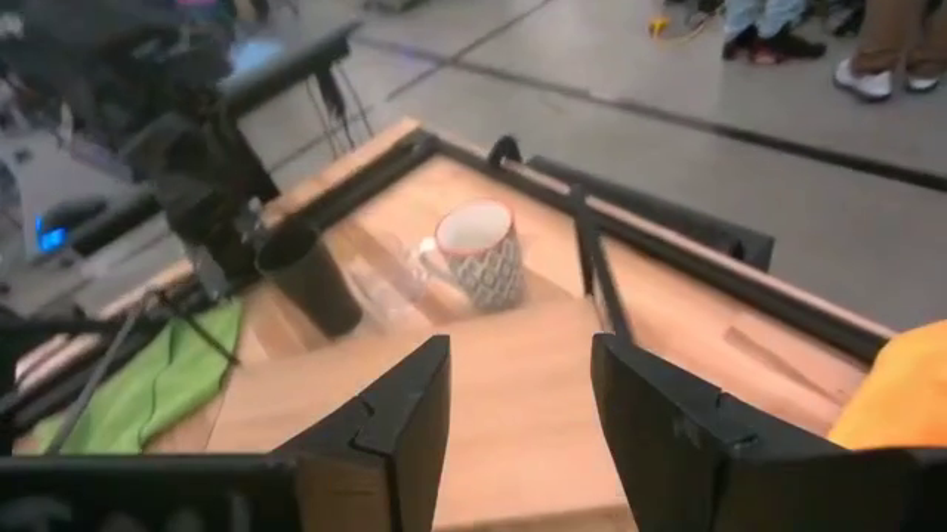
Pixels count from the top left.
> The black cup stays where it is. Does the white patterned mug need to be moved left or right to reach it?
left
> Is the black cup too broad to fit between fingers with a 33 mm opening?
yes
